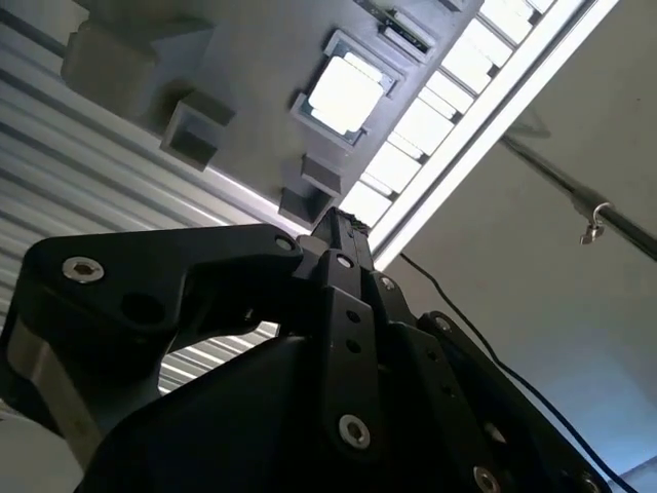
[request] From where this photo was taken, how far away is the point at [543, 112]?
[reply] Roughly 1110 mm from the viewpoint.
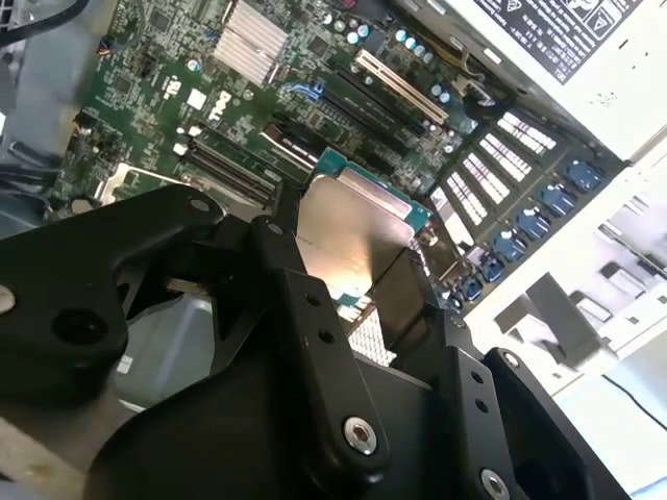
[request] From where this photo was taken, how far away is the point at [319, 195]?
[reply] Roughly 145 mm from the viewpoint.
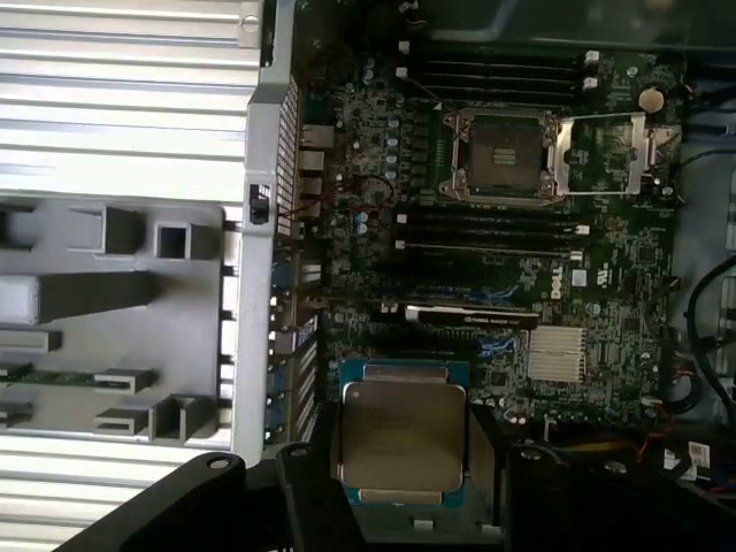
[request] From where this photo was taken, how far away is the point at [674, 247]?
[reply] Roughly 385 mm from the viewpoint.
